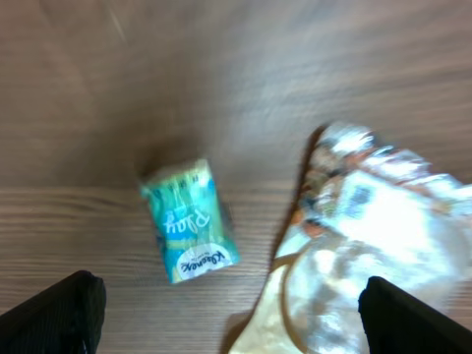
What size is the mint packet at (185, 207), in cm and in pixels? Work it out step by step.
Actual span ≈ 7.5 cm
Opposite edges: (172, 167), (206, 271)
Apparent span = sqrt((206 - 172)^2 + (271 - 167)^2) = 109 px
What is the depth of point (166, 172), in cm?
22.7
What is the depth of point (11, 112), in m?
0.215
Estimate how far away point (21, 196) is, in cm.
22.7
